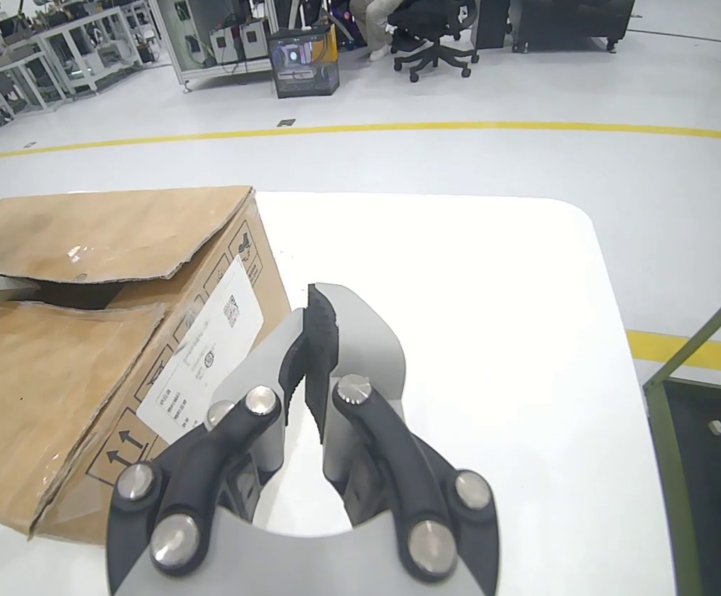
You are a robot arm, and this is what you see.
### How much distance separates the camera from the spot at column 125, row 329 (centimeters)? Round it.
17 centimeters

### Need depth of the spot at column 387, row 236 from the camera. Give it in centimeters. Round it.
46 centimeters

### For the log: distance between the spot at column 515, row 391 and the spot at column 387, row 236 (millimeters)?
243 millimeters

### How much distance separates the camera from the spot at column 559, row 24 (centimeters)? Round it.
268 centimeters

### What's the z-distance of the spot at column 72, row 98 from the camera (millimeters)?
3505 millimeters

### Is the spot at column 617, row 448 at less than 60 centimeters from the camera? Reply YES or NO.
YES

